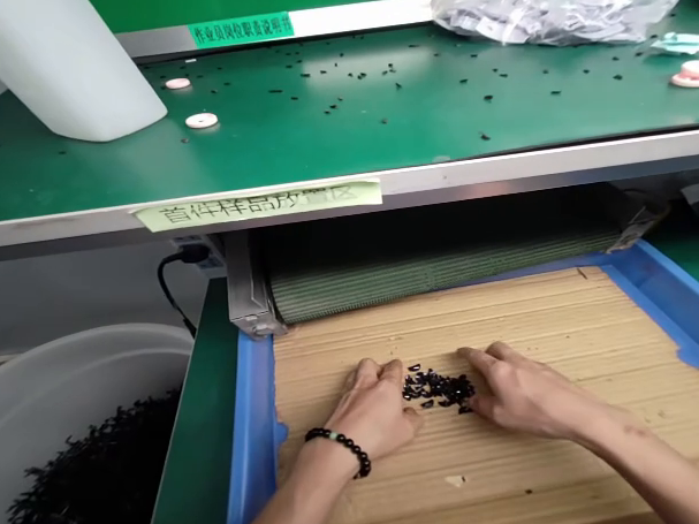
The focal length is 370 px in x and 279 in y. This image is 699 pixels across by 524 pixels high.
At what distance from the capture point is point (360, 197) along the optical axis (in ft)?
0.55

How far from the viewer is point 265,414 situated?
0.45 meters

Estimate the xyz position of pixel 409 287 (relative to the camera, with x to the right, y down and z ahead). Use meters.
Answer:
(0.070, 0.037, 0.430)

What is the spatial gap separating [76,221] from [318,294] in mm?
279

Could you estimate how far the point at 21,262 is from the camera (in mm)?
886

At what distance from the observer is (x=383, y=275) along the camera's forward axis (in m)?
0.42

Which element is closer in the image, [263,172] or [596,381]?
[263,172]

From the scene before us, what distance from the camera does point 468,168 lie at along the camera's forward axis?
0.16 metres

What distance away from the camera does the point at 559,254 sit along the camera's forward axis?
0.44 m

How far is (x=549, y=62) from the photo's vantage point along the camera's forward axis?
228mm

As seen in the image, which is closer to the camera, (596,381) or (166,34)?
(166,34)

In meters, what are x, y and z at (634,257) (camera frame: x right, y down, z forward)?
(0.412, -0.009, 0.515)

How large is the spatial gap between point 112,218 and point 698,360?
2.034 ft

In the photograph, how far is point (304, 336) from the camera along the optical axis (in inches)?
20.63

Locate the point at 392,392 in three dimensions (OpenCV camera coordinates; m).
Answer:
(0.043, 0.170, 0.383)

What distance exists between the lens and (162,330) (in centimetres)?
83.4

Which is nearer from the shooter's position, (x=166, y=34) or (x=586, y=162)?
(x=586, y=162)

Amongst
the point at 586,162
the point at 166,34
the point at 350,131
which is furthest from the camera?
the point at 166,34

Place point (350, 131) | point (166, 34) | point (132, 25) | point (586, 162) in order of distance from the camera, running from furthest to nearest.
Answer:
point (132, 25), point (166, 34), point (350, 131), point (586, 162)

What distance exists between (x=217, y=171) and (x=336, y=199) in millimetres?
61

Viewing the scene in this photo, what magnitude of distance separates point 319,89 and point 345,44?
0.13 meters

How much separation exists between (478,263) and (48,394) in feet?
3.30

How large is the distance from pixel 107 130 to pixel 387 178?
16.9 cm
